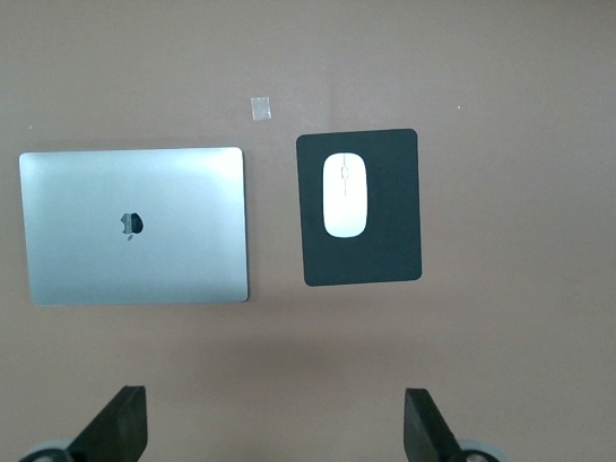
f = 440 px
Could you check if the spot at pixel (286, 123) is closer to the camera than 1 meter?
yes
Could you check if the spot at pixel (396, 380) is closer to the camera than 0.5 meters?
no
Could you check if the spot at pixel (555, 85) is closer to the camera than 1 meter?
yes
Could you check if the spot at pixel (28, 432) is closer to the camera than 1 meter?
yes
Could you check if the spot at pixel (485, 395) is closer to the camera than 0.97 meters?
yes
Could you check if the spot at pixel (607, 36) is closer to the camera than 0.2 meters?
no
